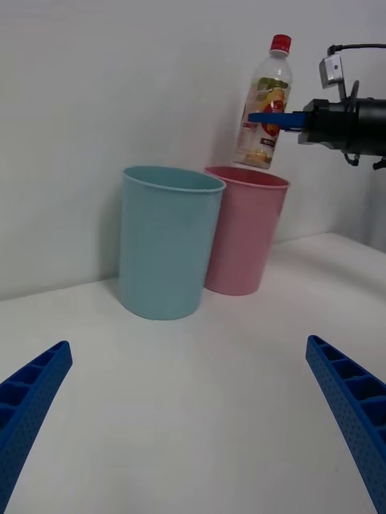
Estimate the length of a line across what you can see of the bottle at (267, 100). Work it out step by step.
Actual size ≈ 6.3 cm
Edge pixels: (248, 96), (285, 105)
Size in the image = √((285 - 248)² + (105 - 96)²) = 38 px
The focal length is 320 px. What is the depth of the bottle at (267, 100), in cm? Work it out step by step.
Depth = focal length × actual size / size in the image = 320 × 6.3 / 38 = 53.1 cm
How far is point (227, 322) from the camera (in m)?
0.50
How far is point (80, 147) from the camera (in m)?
0.48
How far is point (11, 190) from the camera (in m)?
0.45
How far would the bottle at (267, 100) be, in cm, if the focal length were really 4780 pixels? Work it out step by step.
Depth = focal length × actual size / size in the image = 4780 × 6.3 / 38 = 792.5 cm
